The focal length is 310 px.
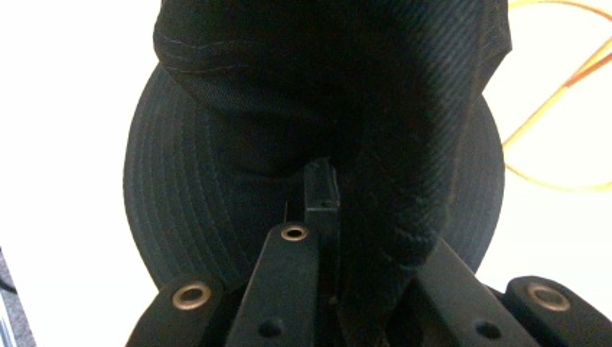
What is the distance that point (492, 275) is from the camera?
0.209 meters

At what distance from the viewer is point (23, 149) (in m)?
0.248

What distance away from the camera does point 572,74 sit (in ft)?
0.781

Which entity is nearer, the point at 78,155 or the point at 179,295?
the point at 179,295

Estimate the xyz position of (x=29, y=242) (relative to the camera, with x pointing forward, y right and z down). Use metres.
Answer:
(0.231, -0.206, 0.051)

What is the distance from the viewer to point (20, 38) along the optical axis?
0.884 ft

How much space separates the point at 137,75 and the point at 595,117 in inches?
14.07

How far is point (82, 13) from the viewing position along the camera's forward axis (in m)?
0.272

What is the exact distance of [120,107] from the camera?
25.3cm

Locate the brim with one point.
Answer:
(188, 195)

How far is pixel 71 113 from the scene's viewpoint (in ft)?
0.831

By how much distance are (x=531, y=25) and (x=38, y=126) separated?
1.331 ft

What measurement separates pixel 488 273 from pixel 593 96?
159 mm

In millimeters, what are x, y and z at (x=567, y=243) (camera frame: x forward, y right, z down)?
(212, 178, 47)

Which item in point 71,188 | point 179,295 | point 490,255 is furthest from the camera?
point 71,188

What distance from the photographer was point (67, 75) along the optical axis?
0.854 feet

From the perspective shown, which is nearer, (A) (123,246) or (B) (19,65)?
(A) (123,246)

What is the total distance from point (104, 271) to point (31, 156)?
0.369ft

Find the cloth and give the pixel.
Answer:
(376, 217)
